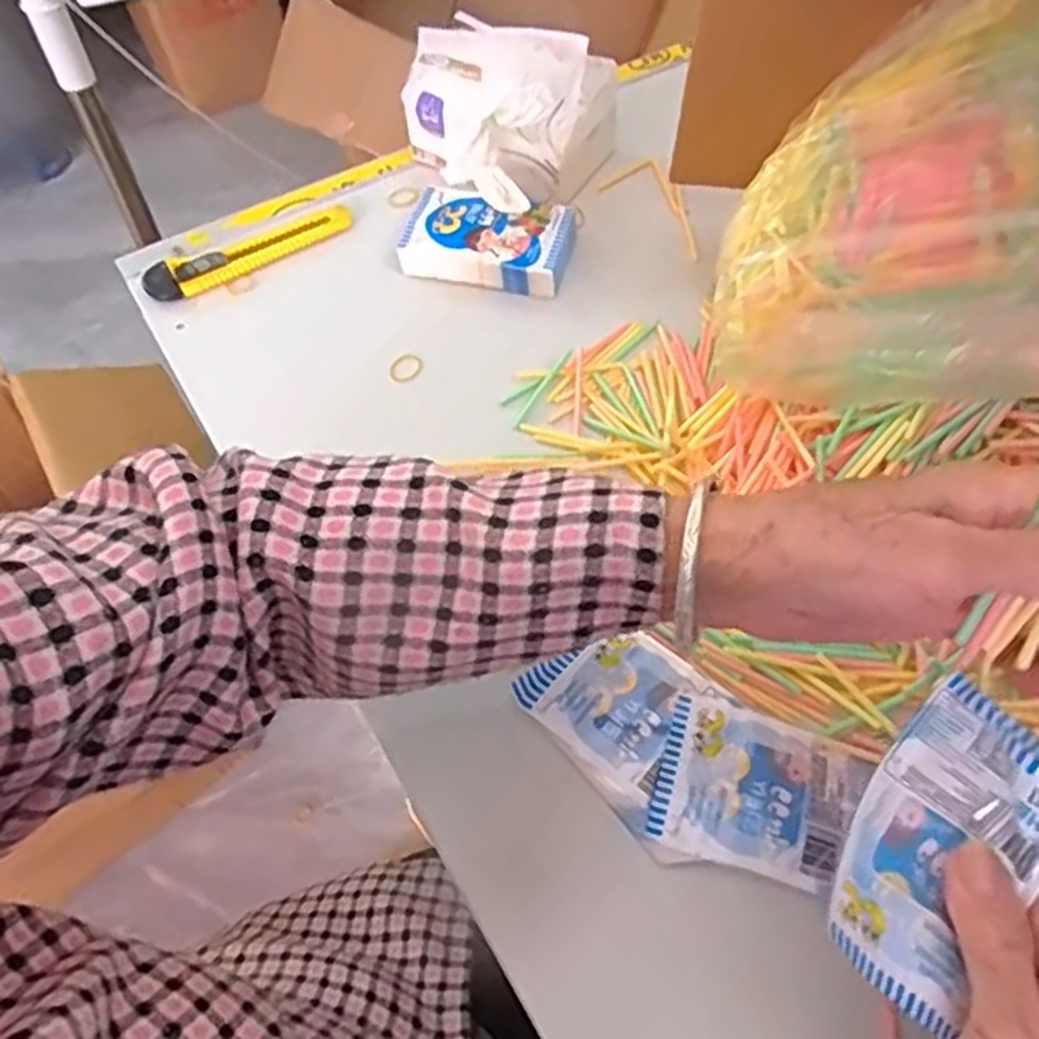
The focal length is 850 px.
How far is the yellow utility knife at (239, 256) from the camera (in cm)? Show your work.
Edge pixels: (143, 289), (352, 222)
True span across the view ≈ 15.3 cm
Apparent span = sqrt((352 - 143)^2 + (289 - 222)^2) = 219 px
Distance from the camera = focal length * true span / apparent span = 850 * 15.3 / 219 = 59.4 cm
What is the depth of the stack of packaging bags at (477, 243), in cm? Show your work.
Edge pixels: (403, 230), (571, 254)
True span across the view ≈ 11.5 cm
Apparent span = sqrt((571 - 403)^2 + (254 - 230)^2) = 170 px
Distance from the camera = focal length * true span / apparent span = 850 * 11.5 / 170 = 57.5 cm
